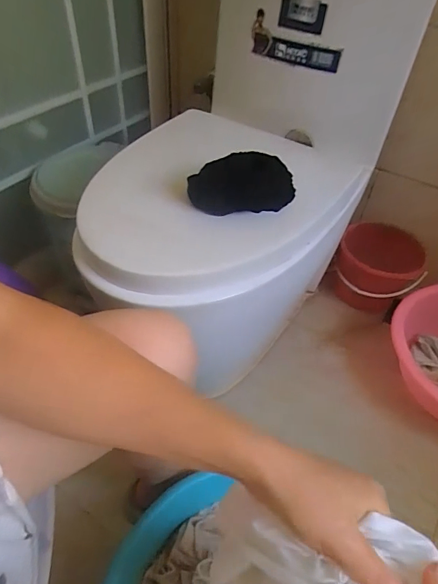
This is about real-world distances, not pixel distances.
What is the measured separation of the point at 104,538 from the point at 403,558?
23.25 inches

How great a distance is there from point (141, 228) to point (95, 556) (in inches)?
21.94

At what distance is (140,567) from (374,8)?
0.878 metres

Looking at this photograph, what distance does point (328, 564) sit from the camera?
252 millimetres

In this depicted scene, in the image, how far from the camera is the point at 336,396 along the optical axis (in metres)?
0.897

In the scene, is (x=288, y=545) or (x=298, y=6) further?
(x=298, y=6)

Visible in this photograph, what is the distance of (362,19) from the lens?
60.4cm

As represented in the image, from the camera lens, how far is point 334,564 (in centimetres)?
24.9

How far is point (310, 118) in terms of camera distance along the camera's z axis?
0.875 meters

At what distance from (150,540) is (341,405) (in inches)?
19.47

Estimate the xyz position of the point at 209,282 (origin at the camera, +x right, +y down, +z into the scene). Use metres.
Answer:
(-0.012, -0.012, 0.499)

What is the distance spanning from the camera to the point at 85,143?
100.1cm

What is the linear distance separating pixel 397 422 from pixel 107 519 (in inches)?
23.73

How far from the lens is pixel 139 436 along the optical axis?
27.6cm

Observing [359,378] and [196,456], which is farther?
[359,378]

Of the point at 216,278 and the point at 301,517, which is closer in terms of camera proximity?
the point at 301,517

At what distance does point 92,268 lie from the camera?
1.706 feet

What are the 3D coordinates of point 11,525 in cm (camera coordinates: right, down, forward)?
(-19.2, 21.5, 36.5)

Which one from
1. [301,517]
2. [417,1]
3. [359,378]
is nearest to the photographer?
[301,517]

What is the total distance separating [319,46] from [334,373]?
668mm

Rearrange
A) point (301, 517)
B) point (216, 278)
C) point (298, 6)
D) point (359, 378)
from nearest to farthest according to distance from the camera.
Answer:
point (301, 517) < point (216, 278) < point (298, 6) < point (359, 378)

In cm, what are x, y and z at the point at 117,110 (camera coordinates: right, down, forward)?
(-27.4, -49.0, 106.6)

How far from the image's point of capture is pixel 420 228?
1.049m
